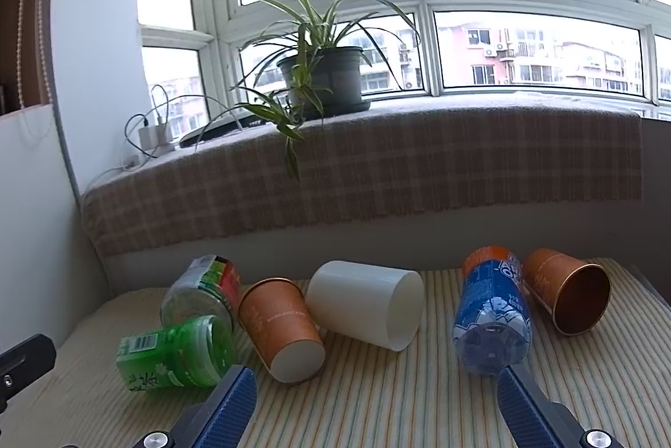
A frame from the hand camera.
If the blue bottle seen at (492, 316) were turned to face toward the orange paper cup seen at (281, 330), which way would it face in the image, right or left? left
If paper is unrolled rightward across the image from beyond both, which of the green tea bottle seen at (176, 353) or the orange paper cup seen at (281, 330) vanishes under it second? the orange paper cup
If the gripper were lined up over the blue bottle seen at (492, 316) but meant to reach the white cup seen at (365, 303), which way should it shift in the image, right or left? left
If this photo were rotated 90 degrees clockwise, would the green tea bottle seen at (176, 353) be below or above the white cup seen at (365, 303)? above
